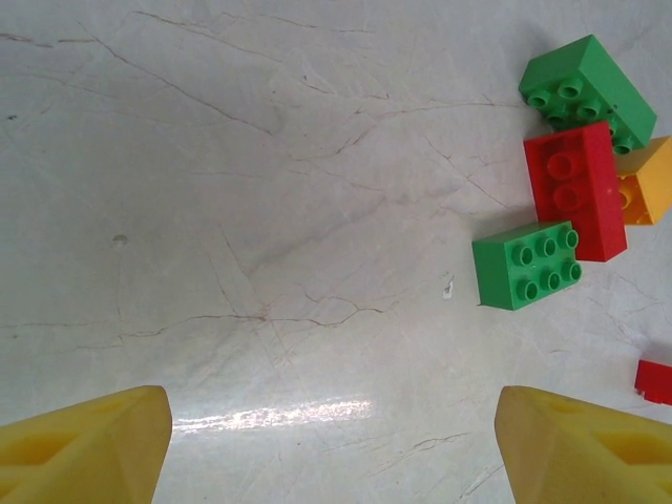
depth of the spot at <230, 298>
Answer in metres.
approximately 0.145 m

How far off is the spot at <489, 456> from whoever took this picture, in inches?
approximately 8.1 in

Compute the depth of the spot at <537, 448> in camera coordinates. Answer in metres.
approximately 0.076 m

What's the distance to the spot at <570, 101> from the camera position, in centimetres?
approximately 19.5 cm

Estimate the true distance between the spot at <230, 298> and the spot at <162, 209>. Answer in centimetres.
approximately 3.8 cm

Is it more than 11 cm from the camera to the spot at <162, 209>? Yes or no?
yes

